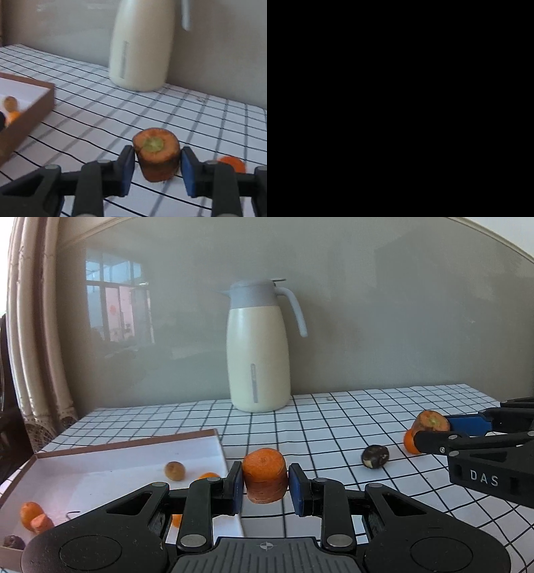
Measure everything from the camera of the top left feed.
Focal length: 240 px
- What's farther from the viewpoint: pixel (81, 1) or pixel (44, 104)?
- pixel (81, 1)
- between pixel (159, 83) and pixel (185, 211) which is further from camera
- pixel (159, 83)
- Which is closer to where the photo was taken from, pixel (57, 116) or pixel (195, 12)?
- pixel (57, 116)
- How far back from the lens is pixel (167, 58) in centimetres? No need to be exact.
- 51 cm
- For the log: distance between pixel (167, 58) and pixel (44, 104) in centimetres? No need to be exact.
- 28 cm
